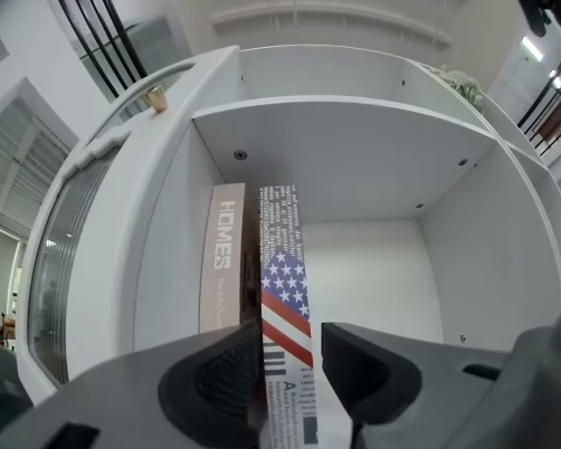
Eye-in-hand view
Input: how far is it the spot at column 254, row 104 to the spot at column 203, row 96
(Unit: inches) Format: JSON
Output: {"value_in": 2.9}
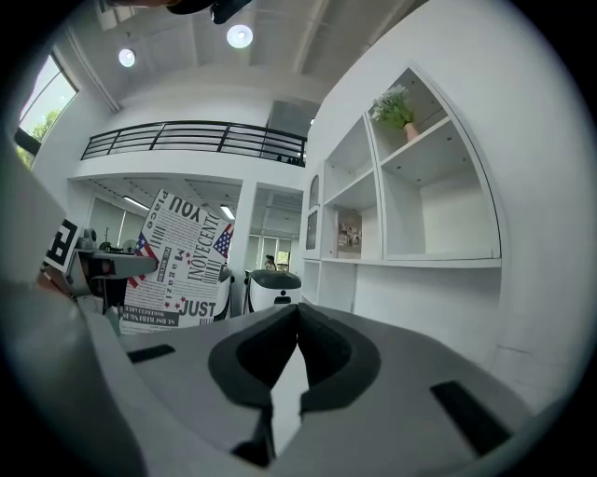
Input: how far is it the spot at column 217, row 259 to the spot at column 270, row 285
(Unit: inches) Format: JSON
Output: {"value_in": 40.9}
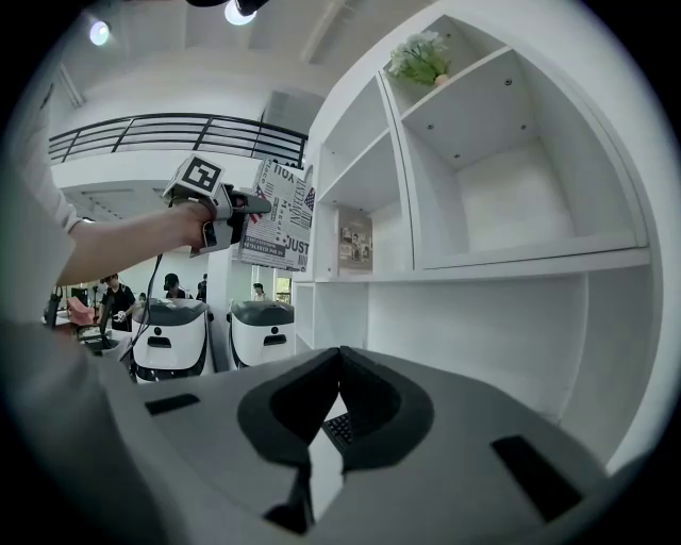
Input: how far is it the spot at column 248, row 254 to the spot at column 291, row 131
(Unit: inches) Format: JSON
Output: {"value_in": 113.1}
